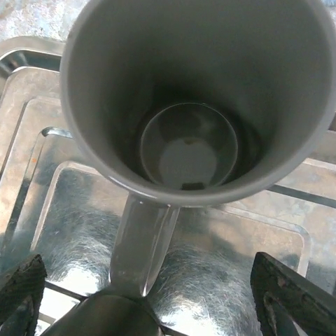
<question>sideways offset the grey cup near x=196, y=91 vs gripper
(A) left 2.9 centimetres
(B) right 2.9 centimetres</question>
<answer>(B) right 2.9 centimetres</answer>
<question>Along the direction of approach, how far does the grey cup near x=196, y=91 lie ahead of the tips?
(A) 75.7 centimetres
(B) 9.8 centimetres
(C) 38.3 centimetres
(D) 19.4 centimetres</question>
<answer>(B) 9.8 centimetres</answer>
